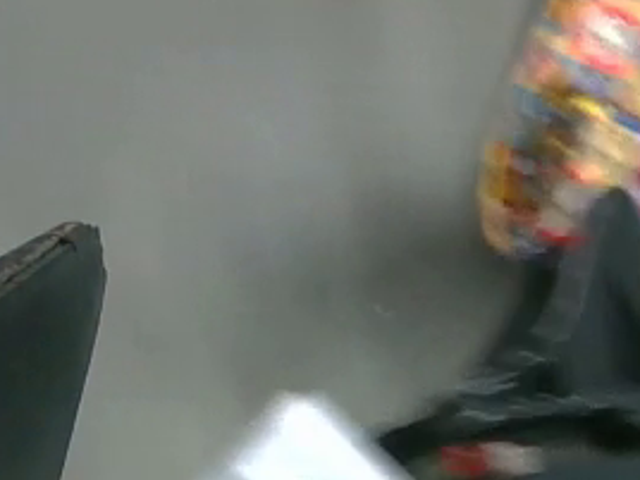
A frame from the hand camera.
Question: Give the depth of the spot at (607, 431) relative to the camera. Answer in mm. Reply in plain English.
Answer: The z-distance from the camera to the spot at (607, 431) is 269 millimeters.

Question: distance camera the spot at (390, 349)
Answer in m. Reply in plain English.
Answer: The range from the camera to the spot at (390, 349) is 0.365 meters.

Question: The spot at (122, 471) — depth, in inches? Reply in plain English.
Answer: The range from the camera to the spot at (122, 471) is 14.1 inches.

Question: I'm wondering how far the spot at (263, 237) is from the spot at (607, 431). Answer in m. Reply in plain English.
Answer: A string stretched from the spot at (607, 431) to the spot at (263, 237) would measure 0.139 meters.

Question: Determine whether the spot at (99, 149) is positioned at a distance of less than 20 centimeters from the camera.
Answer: No.

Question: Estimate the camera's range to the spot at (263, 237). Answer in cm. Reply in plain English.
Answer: The spot at (263, 237) sits 34.6 centimeters from the camera.

